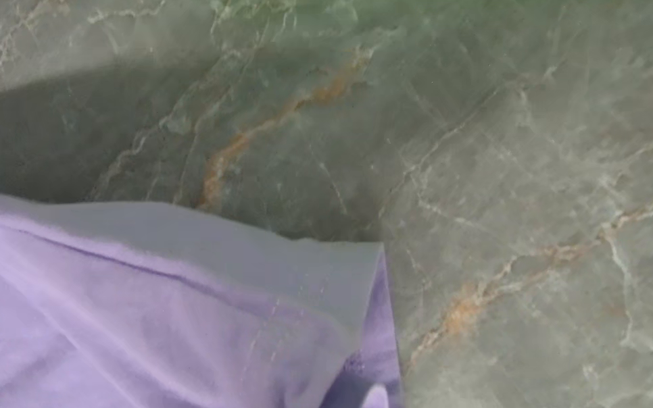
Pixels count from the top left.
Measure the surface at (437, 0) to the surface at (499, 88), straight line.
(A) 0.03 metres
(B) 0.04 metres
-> B
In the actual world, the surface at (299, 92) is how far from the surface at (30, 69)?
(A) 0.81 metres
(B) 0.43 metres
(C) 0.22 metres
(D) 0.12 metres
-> D
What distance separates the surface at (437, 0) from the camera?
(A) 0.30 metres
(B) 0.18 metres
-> B
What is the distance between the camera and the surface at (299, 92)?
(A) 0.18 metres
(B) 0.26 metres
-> A
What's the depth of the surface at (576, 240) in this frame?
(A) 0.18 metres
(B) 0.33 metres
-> A
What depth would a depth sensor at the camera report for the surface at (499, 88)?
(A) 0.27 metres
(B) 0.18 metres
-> B
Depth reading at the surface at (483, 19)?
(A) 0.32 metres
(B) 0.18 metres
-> B
